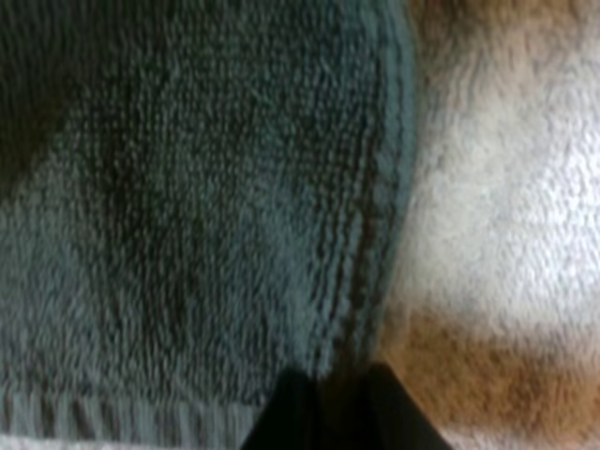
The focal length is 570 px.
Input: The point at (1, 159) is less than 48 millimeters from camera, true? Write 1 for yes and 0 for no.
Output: 0
